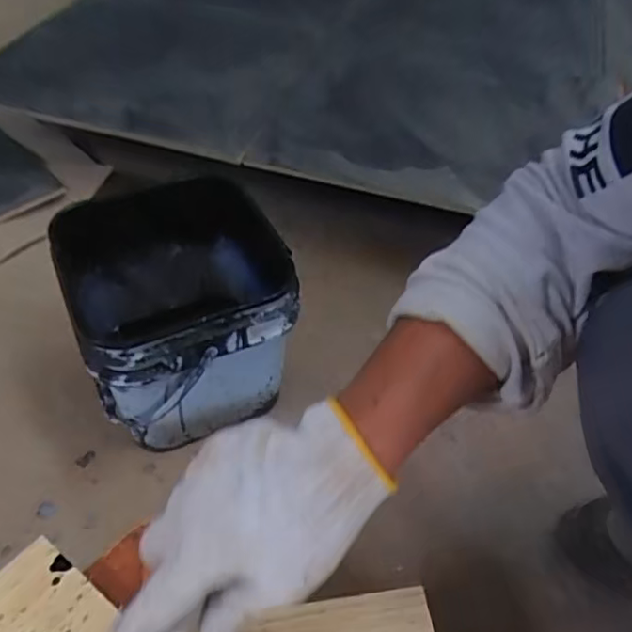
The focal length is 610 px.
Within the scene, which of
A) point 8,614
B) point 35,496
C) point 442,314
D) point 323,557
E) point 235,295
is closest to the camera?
point 323,557

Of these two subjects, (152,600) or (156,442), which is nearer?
(152,600)

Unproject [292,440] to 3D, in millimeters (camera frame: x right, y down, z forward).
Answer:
(-13, 68, 335)

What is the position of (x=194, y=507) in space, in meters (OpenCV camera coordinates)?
(-0.064, 0.101, 0.325)

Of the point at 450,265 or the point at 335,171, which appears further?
the point at 335,171

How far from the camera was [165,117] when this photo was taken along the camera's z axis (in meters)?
0.870

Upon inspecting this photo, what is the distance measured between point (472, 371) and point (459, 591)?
33.8cm

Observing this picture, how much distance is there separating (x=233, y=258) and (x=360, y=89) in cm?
46.1

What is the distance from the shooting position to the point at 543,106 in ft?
3.466

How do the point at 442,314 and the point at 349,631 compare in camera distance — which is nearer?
the point at 442,314

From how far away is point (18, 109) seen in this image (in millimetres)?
864

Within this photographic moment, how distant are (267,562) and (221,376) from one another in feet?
0.987

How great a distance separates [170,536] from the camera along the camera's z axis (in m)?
0.323

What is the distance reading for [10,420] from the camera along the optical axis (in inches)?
26.56

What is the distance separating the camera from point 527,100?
1058 mm

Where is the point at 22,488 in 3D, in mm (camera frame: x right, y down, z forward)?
(-301, 177, 631)

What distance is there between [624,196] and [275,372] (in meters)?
0.400

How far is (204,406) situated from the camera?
2.072 feet

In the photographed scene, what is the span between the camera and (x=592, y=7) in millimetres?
1223

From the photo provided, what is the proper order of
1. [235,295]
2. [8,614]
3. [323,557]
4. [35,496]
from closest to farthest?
[323,557] → [8,614] → [35,496] → [235,295]

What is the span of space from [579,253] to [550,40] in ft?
3.008

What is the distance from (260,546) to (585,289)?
243 millimetres

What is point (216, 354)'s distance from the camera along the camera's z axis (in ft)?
1.827
